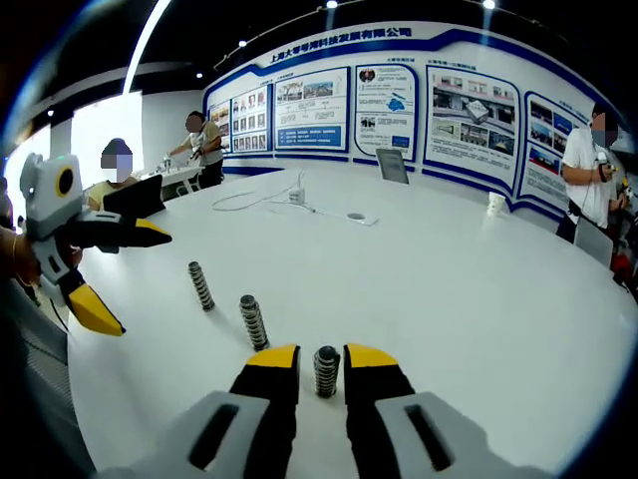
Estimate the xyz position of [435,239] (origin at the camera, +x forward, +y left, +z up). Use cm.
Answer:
(38.4, -22.9, 1.5)

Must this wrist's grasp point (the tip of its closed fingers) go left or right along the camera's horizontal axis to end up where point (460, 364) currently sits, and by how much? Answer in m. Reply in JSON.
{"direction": "right", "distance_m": 0.124}

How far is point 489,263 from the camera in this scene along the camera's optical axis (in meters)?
0.298

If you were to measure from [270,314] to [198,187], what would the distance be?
8.196ft

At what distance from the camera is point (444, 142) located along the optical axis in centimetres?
155.3

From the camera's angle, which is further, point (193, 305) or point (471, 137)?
point (471, 137)

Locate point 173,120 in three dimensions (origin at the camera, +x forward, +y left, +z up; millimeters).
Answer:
(3040, 3204, 2717)

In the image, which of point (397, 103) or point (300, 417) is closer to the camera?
point (300, 417)

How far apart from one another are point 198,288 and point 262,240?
177mm

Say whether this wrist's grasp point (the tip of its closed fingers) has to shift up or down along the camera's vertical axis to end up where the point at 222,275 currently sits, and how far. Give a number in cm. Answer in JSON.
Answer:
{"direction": "up", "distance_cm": 2.2}

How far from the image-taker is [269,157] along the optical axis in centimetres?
290.3

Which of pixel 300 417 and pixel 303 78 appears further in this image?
pixel 303 78

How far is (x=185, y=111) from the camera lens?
124.20 inches

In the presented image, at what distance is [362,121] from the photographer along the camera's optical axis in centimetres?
193.1

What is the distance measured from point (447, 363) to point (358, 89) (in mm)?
2434

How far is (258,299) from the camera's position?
226 mm

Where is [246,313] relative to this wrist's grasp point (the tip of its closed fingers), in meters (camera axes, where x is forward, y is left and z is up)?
(0.019, 0.061, 0.011)

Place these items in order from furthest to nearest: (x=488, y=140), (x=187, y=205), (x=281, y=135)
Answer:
1. (x=281, y=135)
2. (x=488, y=140)
3. (x=187, y=205)

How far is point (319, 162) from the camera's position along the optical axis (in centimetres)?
246.4

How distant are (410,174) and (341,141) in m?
0.866

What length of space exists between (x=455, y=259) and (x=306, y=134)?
100.94 inches

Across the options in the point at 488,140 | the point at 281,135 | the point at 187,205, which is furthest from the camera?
the point at 281,135

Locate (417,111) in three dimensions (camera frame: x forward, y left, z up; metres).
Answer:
(1.562, -0.908, 1.300)

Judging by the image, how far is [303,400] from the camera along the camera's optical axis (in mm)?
126

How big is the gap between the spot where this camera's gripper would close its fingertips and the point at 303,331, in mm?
71

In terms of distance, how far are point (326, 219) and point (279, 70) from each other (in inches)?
117.41

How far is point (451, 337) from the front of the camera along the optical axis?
0.567 feet
